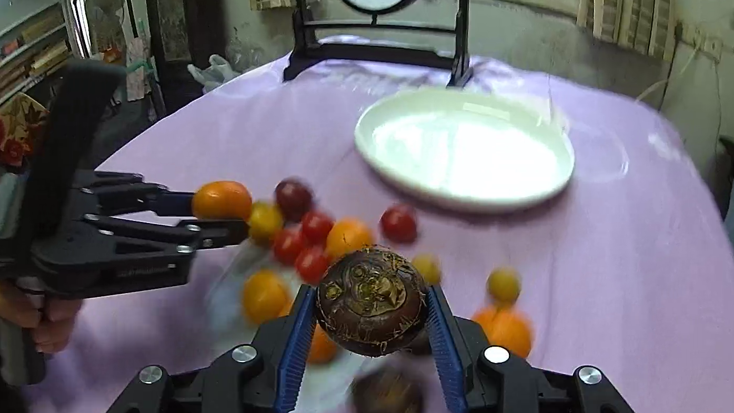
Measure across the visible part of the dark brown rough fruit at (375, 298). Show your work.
Real size ≈ 3.9 cm
Edges: (334, 341), (410, 263)
Size in pixels = √((410 − 334)² + (341 − 263)²) = 109 px
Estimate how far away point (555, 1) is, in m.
0.781
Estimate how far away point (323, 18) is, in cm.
121.2
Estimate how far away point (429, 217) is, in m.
0.299
